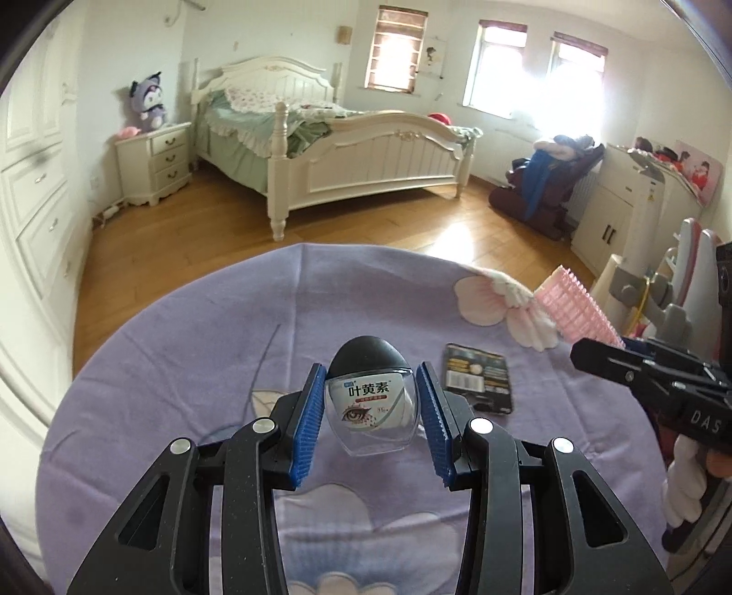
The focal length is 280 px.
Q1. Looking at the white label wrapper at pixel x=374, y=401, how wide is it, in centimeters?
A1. approx. 3.1 centimeters

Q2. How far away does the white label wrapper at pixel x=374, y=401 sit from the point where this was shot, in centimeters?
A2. approx. 10.6 centimeters

